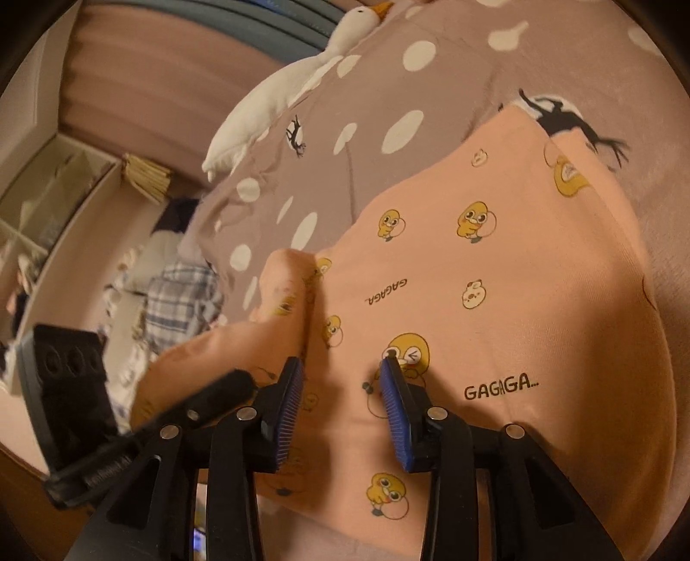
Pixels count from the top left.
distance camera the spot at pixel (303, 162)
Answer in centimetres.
Around 51.4 centimetres.
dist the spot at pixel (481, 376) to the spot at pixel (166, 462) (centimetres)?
Roughly 11.5 centimetres.
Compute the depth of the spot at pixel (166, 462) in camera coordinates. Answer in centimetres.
I'd say 4.8 centimetres.
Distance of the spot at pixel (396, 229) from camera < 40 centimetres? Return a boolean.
true
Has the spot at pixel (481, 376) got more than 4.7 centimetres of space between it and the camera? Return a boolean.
true
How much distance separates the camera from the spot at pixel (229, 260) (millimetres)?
Close to 654 millimetres.
